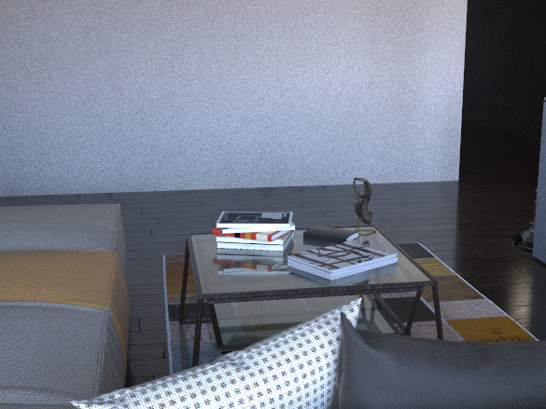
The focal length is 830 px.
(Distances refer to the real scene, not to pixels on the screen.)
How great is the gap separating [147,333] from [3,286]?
83 cm

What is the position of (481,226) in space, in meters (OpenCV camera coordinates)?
(1.26, 0.13, 4.94)

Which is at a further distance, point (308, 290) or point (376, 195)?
point (376, 195)

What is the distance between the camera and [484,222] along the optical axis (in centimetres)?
506

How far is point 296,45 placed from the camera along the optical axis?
598 cm

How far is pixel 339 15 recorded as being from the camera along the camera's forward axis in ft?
19.6

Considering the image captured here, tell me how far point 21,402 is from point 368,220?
1644 millimetres

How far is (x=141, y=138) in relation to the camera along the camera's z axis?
5.97 m

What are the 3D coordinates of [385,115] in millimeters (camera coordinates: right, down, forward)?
(839, -669, 6185)

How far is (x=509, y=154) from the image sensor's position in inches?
300

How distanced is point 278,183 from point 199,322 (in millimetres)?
3729

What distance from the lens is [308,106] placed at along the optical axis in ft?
20.0

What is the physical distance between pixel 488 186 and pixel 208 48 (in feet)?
7.51

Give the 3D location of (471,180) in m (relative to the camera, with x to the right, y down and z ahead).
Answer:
(1.55, -0.19, 6.39)

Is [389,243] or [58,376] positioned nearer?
[58,376]

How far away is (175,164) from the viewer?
604 cm

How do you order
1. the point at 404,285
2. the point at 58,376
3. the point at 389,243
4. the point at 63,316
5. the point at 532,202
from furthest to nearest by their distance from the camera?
the point at 532,202
the point at 389,243
the point at 404,285
the point at 63,316
the point at 58,376

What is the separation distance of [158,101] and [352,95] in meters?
1.41

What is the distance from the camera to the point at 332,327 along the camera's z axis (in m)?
1.32

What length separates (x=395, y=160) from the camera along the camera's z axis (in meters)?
6.27

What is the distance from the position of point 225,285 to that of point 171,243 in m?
2.09

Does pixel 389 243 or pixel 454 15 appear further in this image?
pixel 454 15

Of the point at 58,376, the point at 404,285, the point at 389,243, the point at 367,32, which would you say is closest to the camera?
the point at 58,376
